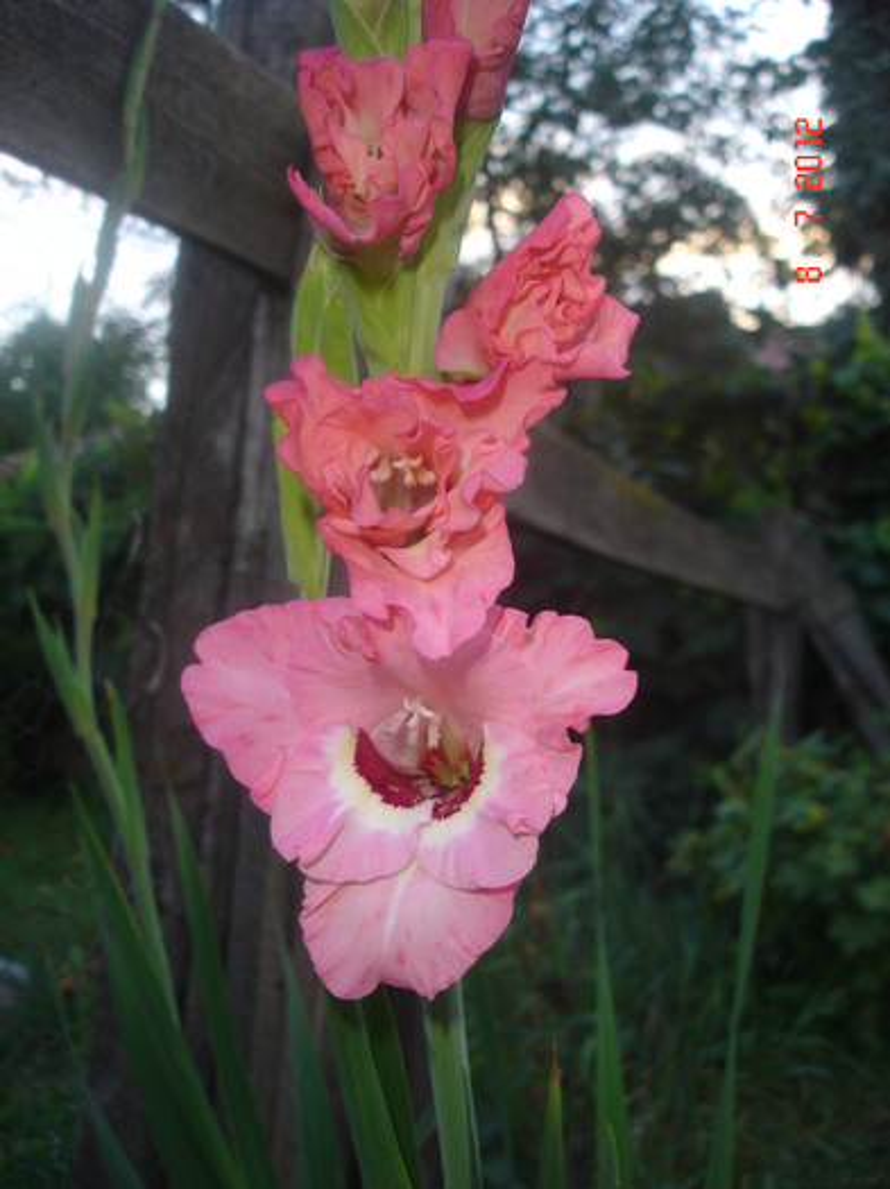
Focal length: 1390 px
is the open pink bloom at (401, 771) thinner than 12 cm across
yes

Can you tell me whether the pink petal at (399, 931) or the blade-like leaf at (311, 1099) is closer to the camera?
That's the pink petal.

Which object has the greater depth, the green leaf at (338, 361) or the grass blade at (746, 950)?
That's the grass blade.

